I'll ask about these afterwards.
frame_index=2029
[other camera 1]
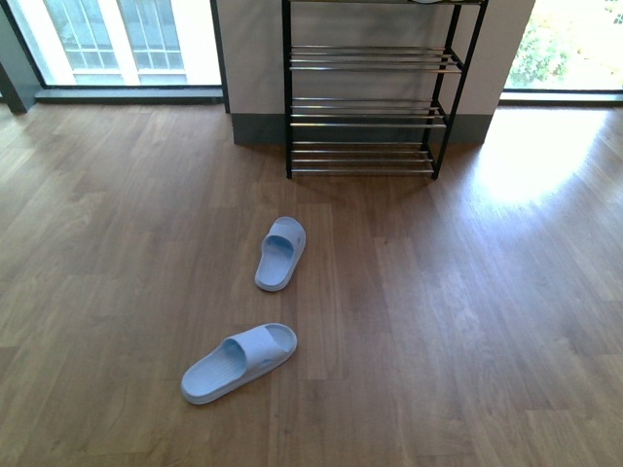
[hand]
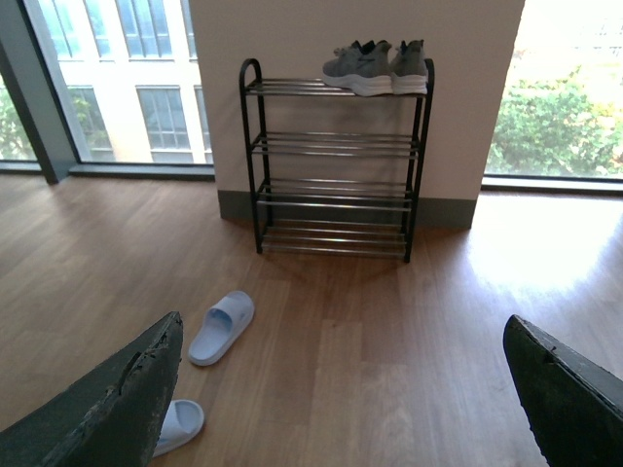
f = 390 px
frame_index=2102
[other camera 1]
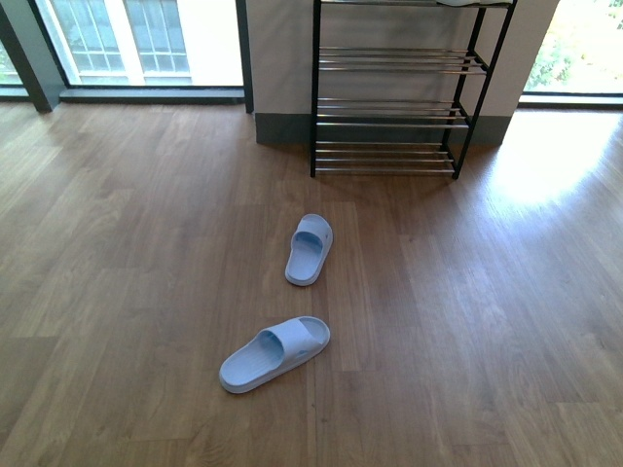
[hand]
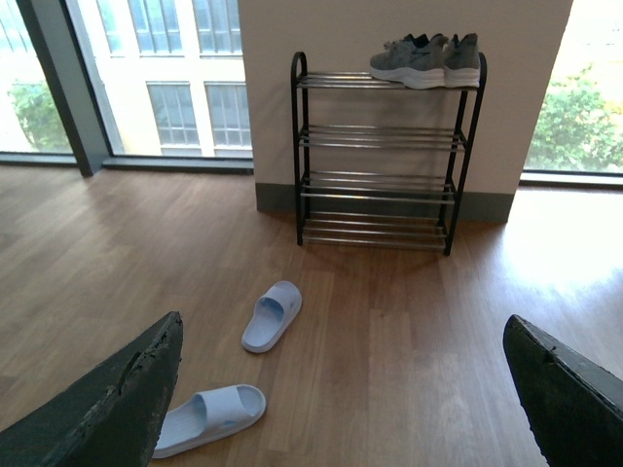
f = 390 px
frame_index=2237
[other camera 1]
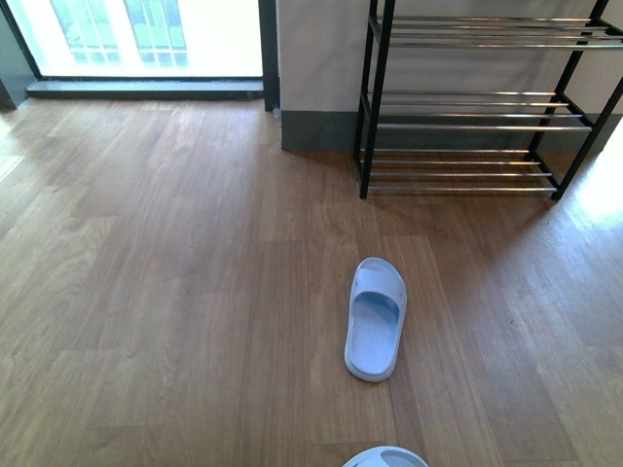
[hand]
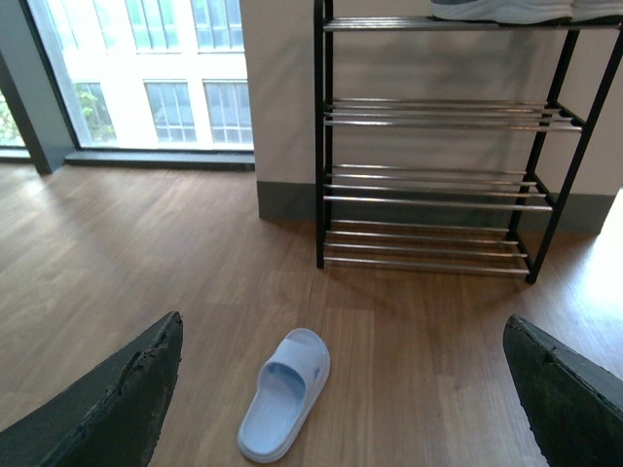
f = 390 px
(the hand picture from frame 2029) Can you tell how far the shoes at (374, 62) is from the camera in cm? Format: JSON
{"value_cm": 86.8}
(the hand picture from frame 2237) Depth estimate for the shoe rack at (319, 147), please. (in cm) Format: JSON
{"value_cm": 80.4}
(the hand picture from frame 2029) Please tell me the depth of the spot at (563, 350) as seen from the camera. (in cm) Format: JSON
{"value_cm": 8.3}
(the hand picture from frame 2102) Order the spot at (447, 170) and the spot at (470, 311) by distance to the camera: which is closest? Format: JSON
{"value": "spot at (470, 311)"}
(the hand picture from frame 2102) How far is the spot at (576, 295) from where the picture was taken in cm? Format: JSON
{"value_cm": 101.9}
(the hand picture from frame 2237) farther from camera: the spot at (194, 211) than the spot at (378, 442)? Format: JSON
{"value": true}
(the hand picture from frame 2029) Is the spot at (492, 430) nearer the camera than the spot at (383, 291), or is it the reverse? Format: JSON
{"value": "spot at (492, 430)"}
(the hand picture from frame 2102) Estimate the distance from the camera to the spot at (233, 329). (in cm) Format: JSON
{"value_cm": 91.5}
